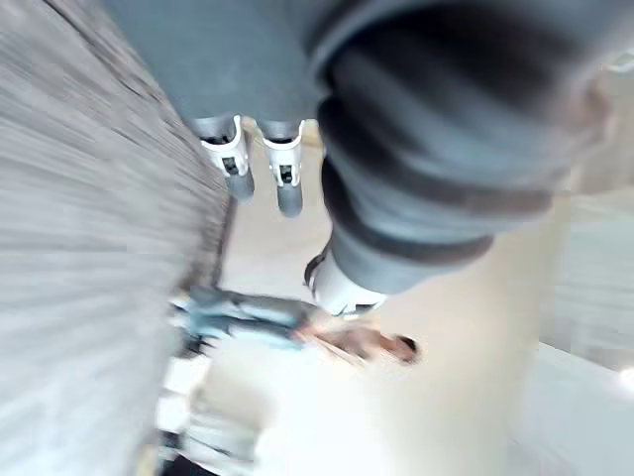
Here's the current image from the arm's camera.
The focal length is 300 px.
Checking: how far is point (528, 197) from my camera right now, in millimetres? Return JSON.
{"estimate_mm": 107}
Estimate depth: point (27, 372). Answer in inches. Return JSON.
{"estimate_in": 34.9}
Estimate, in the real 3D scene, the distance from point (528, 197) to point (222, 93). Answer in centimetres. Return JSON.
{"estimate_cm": 10.8}
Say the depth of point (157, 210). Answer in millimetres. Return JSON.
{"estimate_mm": 1368}
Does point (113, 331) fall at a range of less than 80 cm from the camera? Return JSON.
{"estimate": false}
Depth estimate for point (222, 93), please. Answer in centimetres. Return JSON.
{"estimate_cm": 8.7}
